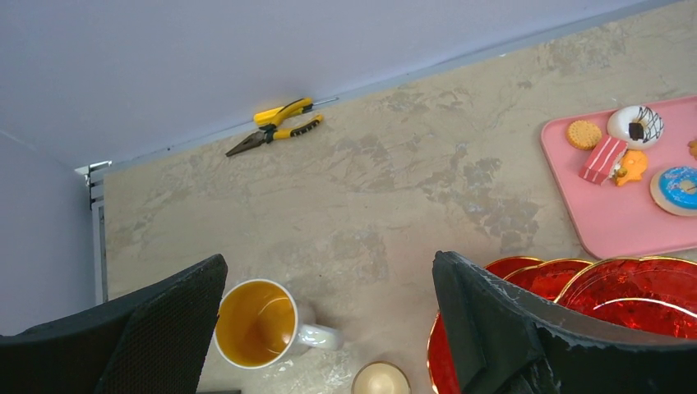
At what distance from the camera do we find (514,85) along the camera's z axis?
1.880 feet

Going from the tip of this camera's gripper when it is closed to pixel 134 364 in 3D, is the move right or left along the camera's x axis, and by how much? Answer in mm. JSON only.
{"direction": "left", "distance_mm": 43}

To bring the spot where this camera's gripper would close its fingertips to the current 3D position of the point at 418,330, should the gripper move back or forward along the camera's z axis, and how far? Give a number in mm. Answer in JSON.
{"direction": "forward", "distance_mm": 302}

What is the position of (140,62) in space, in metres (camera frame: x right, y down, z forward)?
(-0.275, -0.178, 0.452)

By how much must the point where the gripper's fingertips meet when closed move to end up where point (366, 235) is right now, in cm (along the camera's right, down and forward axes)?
(2.6, 2.4, 35.2)

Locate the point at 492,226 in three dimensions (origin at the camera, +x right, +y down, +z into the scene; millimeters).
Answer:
(194, 36, 492)

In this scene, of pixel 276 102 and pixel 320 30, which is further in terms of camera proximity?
pixel 276 102

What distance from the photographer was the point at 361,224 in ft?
1.662

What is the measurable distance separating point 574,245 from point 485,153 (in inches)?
6.94

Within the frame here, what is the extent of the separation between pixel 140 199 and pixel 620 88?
0.781 metres

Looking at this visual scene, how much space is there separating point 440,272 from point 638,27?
723mm

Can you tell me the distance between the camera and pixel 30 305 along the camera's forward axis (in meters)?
0.427

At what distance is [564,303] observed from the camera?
22.3cm

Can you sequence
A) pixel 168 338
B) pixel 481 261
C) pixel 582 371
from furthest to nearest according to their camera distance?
1. pixel 481 261
2. pixel 168 338
3. pixel 582 371

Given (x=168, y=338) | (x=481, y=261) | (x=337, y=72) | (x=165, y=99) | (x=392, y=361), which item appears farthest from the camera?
(x=337, y=72)

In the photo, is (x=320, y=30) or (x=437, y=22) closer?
(x=320, y=30)

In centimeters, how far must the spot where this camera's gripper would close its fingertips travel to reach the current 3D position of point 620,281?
19.9

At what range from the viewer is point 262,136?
55.9 centimetres

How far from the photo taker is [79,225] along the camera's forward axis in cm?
54.5

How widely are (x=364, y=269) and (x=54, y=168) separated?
1.647ft

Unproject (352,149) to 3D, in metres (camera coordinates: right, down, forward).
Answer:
(-0.002, -0.079, 0.551)

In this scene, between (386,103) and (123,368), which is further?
(386,103)

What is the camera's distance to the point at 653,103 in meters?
0.532

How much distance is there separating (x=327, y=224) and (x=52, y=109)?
403mm

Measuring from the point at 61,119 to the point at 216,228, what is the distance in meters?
0.260

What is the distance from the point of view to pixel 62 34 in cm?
39.4

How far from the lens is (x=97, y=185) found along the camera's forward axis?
571 mm
